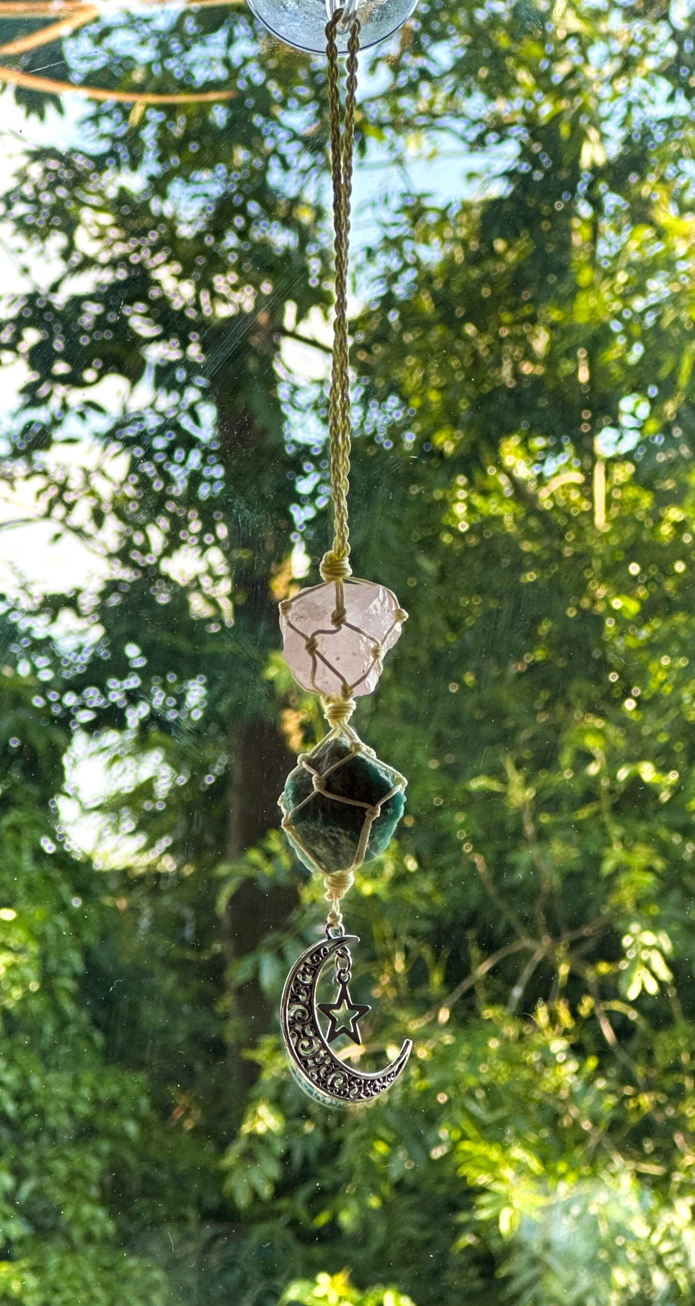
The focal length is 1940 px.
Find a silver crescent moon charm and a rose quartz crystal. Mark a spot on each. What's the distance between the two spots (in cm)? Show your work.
Silver crescent moon charm: at (314, 1042), depth ≈ 45.1 cm
Rose quartz crystal: at (342, 639), depth ≈ 45.0 cm
Gap in the image plane ≈ 9.4 cm
Depth gap = 45.1 − 45.0 = 0.1 cm
Distance = √(gap in the image plane² + depth gap²) = √(9.4² + 0.1²) = 9.4 cm
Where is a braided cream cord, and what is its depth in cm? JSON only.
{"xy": [340, 382], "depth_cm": 43.8}
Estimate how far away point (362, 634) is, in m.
0.451
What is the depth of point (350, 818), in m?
0.441
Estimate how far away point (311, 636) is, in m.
0.451
